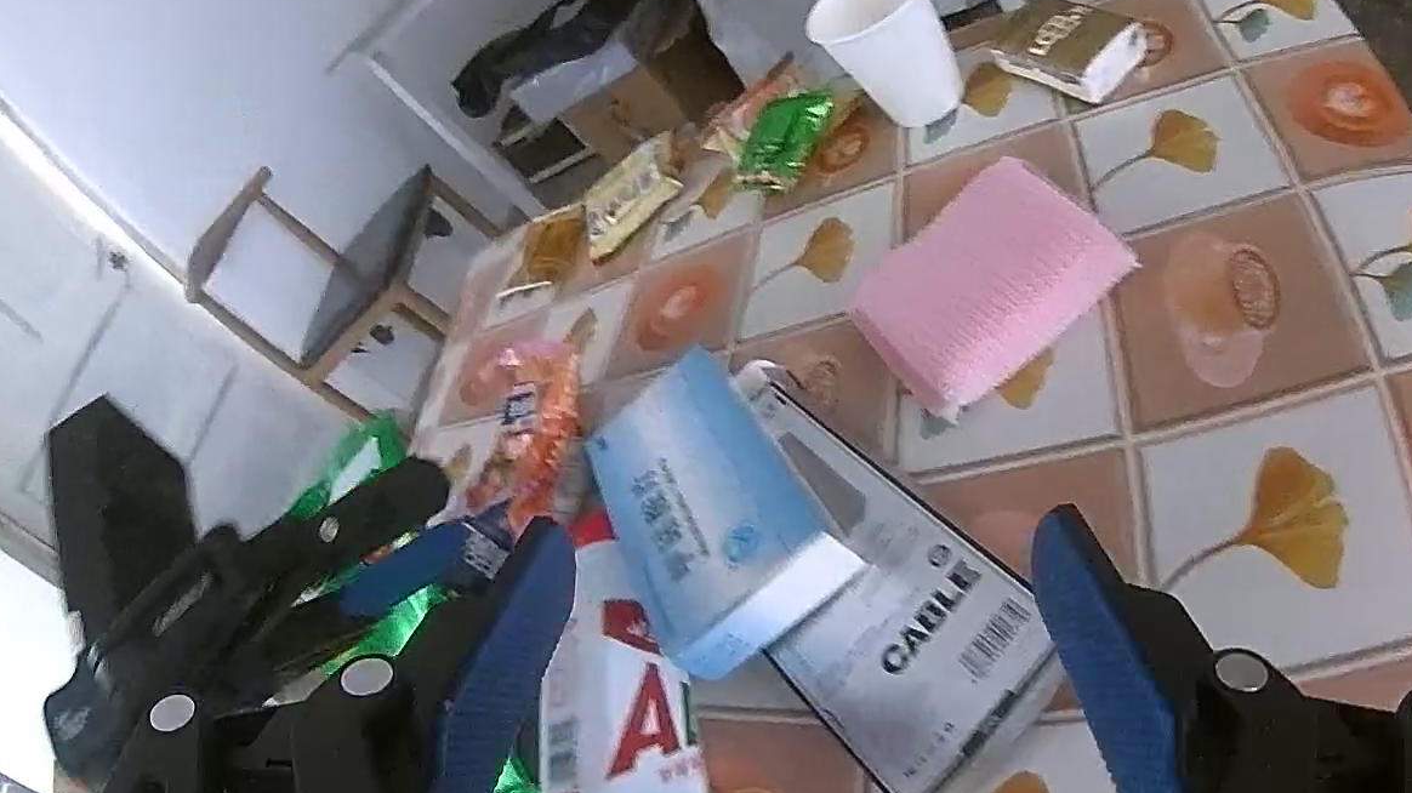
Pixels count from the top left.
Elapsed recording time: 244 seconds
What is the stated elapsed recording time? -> The stated elapsed recording time is 244 seconds.
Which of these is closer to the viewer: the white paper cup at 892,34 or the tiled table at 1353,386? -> the tiled table
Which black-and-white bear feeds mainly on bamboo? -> The giant panda
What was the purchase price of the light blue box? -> The price of the light blue box cannot be determined from the photograph.
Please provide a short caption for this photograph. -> Gripper above a cluttered, tile-patterned table
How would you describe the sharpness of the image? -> The image is somewhat soft, with slight blurring in places.
